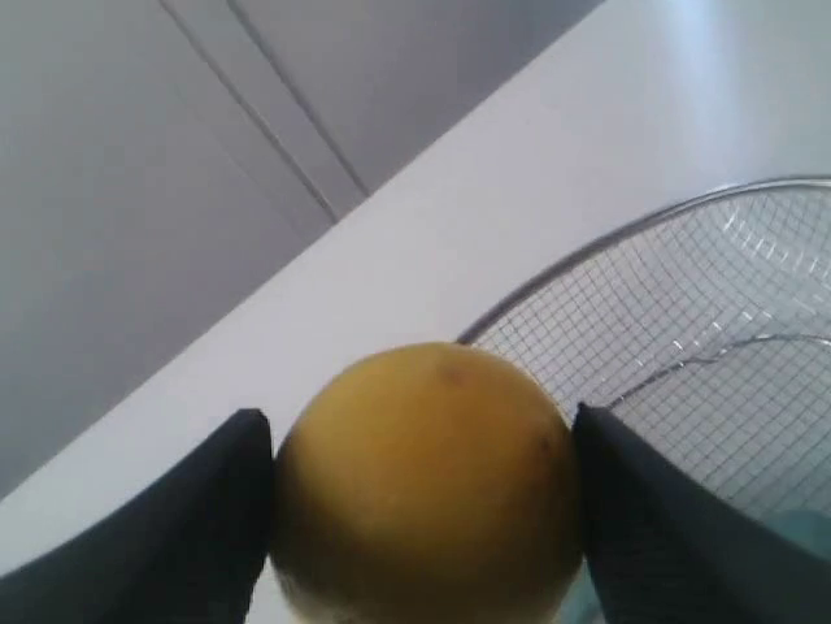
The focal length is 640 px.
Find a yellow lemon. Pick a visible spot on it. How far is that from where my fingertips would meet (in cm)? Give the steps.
Where the fingertips would meet: at (422, 453), depth: about 12.0 cm
Yellow lemon: at (429, 488), depth: about 9.6 cm
Forward = object depth - fingertip depth = 9.6 - 12.0 = -2.4 cm
Right of the fingertips: about 0.1 cm
Down from the fingertips: about -0.1 cm
Straight-line distance = sqrt(forward^2 + right^2 + down^2) = sqrt((-2.4)^2 + 0.1^2 + (-0.1)^2) = 2.4 cm
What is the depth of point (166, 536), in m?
0.07
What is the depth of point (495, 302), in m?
0.39
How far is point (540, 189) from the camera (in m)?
0.43
